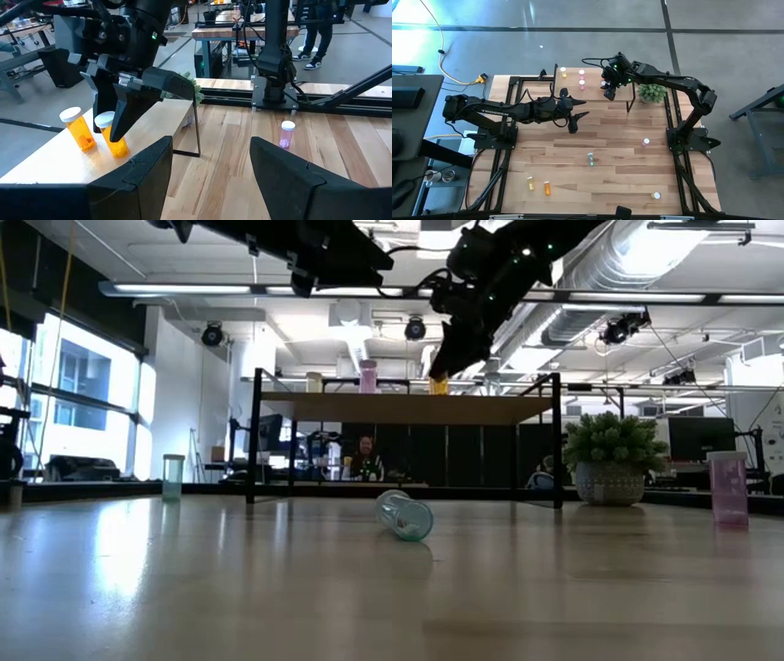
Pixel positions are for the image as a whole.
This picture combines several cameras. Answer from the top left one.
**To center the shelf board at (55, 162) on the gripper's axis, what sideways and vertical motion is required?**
Left: 20.9 cm, down: 10.5 cm

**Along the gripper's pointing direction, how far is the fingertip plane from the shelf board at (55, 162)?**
13.6 cm

